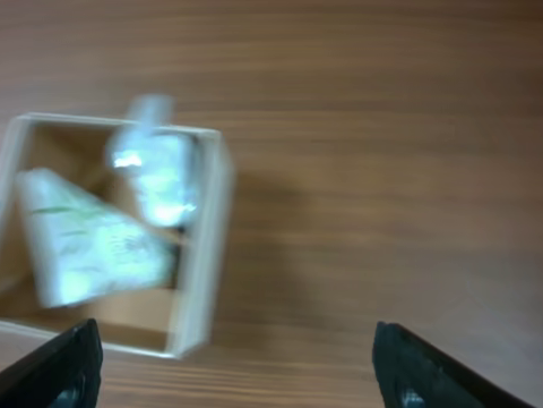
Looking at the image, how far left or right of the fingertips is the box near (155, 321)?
I'd say 9.6 cm left.
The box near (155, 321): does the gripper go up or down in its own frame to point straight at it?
Move down.
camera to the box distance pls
About 38.1 cm.
